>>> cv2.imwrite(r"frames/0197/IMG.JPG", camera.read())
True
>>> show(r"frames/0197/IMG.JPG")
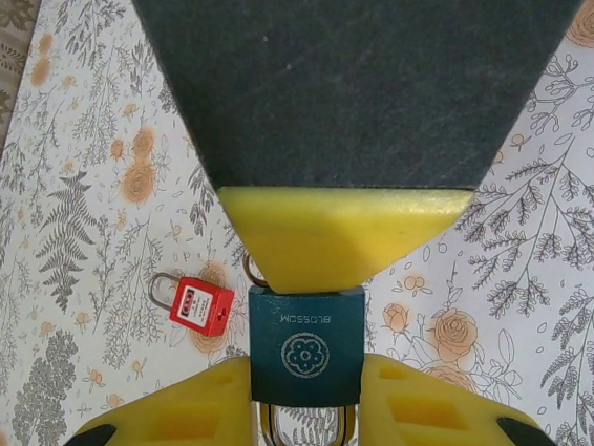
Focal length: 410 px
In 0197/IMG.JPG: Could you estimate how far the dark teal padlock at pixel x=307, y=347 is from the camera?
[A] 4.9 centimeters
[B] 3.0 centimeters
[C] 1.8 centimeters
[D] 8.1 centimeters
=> [D] 8.1 centimeters
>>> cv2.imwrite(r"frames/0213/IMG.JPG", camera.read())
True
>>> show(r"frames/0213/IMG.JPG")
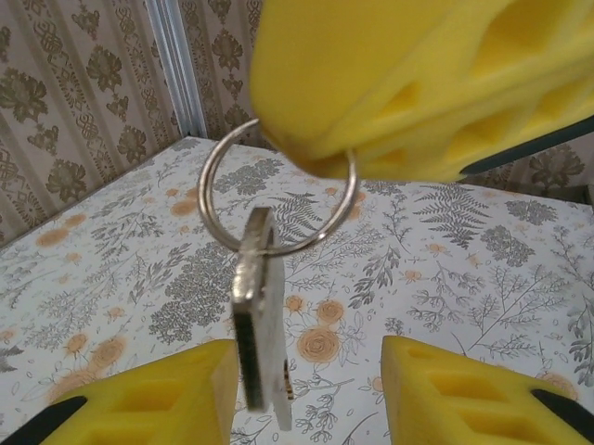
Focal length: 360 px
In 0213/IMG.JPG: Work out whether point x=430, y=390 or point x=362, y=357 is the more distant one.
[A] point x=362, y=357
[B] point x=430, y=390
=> [A] point x=362, y=357
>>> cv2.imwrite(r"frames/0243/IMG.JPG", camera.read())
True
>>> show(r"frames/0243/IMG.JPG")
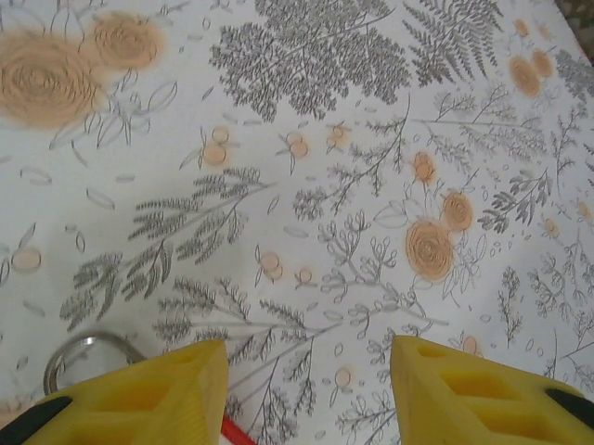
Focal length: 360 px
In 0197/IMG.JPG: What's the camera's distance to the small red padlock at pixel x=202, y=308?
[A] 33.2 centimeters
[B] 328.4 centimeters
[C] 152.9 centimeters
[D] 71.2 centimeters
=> [A] 33.2 centimeters
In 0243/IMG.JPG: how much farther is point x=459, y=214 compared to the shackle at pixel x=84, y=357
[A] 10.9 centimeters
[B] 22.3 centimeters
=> [A] 10.9 centimeters
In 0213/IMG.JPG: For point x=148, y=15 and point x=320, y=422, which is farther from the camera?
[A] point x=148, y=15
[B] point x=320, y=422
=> [A] point x=148, y=15
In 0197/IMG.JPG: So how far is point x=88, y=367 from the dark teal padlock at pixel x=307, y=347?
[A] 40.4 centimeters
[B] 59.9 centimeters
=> [A] 40.4 centimeters
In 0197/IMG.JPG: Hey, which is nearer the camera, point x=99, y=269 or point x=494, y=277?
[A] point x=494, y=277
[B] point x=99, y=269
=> [A] point x=494, y=277
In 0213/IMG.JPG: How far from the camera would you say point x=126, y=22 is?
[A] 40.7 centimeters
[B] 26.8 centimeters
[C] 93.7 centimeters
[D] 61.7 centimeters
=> [D] 61.7 centimeters
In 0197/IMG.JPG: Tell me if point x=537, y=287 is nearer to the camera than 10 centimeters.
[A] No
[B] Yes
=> [A] No
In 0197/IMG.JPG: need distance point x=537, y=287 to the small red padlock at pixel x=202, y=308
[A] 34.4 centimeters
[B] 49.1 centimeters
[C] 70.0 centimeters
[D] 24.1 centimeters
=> [D] 24.1 centimeters
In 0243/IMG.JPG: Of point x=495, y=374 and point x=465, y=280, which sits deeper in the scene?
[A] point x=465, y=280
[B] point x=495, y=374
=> [A] point x=465, y=280
